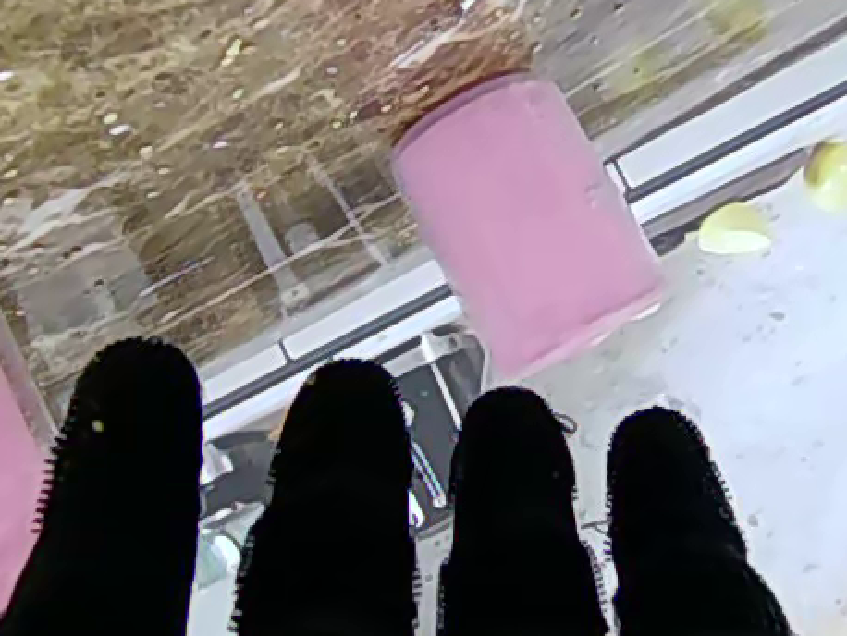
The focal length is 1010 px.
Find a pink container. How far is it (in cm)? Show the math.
Pixel: (527, 224)
Edges: (458, 95), (591, 345)
Span in pixels = sqrt((591 - 458)**2 + (345 - 95)**2) = 283 px
Real span ~ 8.0 cm
Distance = focal length * real span / span in pixels = 1010 * 8.0 / 283 = 28.6 cm
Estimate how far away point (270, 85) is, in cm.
21.7
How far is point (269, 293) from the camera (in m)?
0.420
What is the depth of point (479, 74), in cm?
28.8
